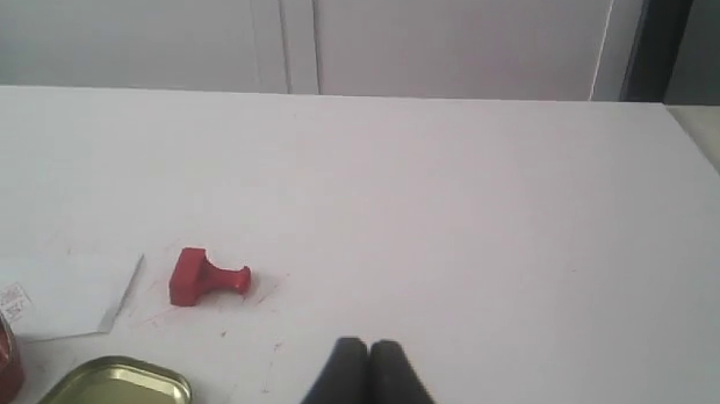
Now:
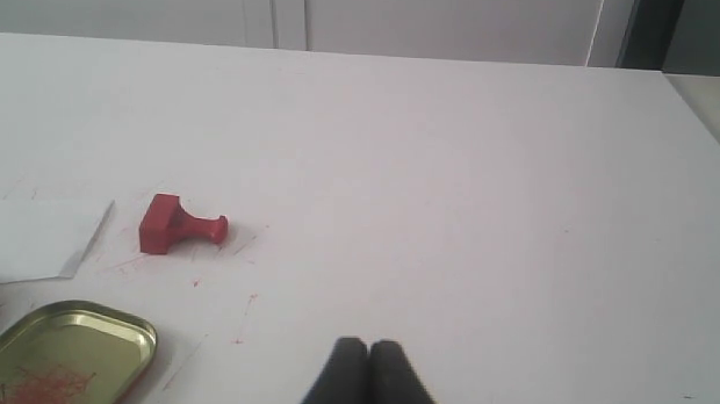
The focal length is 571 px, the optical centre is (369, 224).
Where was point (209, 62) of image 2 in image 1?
[227, 110]
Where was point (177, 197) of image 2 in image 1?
[203, 250]
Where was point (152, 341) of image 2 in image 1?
[186, 394]
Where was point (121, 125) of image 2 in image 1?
[147, 178]
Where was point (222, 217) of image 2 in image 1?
[245, 268]
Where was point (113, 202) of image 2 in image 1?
[142, 256]
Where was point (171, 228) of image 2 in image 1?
[198, 280]
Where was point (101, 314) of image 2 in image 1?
[138, 368]
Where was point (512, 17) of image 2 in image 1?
[515, 54]
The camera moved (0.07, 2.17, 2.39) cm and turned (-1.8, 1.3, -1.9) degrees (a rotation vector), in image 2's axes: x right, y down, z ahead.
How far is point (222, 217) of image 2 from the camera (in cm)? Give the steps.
Match in image 1: (245, 268)
Lens distortion: small
With the camera's turn undone = (245, 268) rotated by (1.8, -1.3, 1.9) degrees = (231, 246)
Parallax in y = 246 - 217 = 29 px
Pixels from centre = 246 - 224 = 22 px
Depth = (focal length * move down - pixels from centre * move ahead) / parallax = (571 * 2.17 - 22 * 2.39) / 29 = (1239.07 - 52.58) / 29 = 1186.49 / 29 = 40.9 cm
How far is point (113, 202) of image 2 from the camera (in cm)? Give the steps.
Match in image 1: (142, 256)
Lens distortion: small
With the camera's turn undone = (142, 256) rotated by (1.8, -1.3, 1.9) degrees = (126, 230)
Parallax in y = 230 - 202 = 28 px
Pixels from centre = 230 - 224 = 6 px
Depth = (focal length * move down - pixels from centre * move ahead) / parallax = (571 * 2.17 - 6 * 2.39) / 28 = (1239.07 - 14.34) / 28 = 1224.73 / 28 = 43.7 cm
